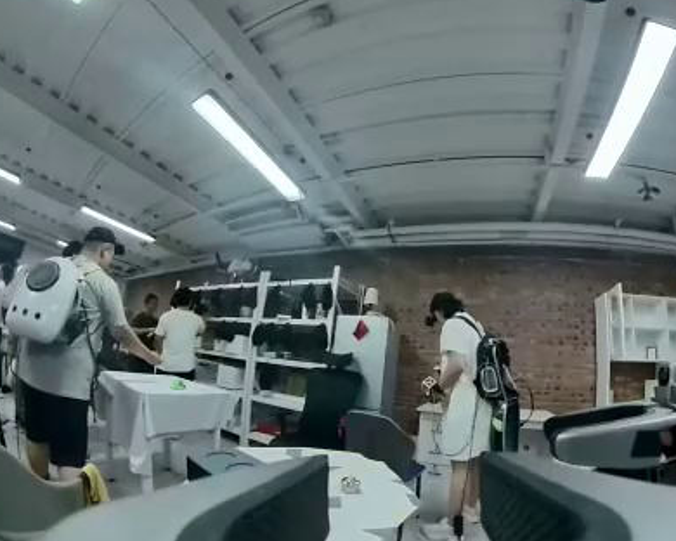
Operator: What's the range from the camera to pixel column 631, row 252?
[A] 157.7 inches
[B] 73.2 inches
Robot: [B]
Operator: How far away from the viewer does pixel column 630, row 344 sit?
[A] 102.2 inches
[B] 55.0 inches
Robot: [B]
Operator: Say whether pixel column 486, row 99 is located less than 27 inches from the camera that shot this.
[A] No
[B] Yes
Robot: [A]
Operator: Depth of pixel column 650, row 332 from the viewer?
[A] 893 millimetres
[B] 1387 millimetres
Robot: [B]
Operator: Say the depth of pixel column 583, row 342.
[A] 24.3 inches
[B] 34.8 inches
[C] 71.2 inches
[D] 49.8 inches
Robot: [C]
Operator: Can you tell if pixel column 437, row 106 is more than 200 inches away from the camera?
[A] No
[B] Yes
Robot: [A]
